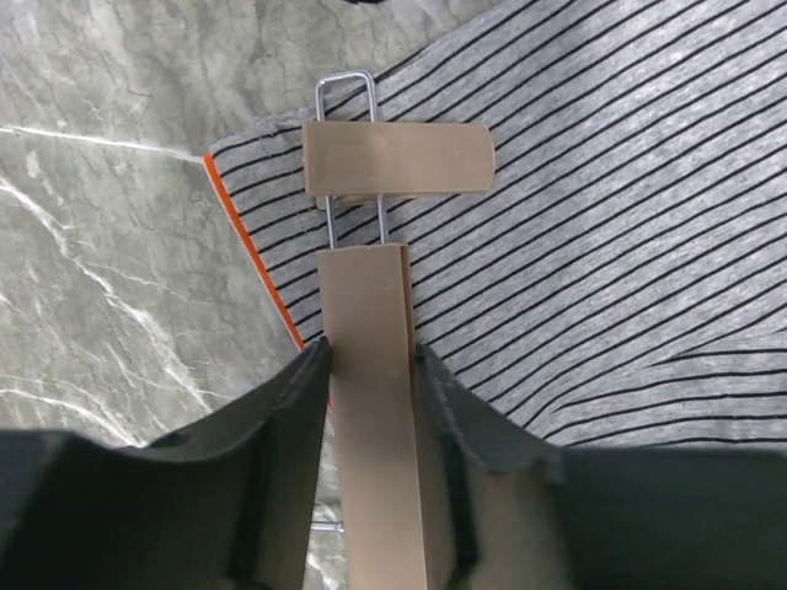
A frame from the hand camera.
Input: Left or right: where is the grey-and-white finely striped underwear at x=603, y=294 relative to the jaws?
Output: right
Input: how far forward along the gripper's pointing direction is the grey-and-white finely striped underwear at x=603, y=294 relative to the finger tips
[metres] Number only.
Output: 0.016
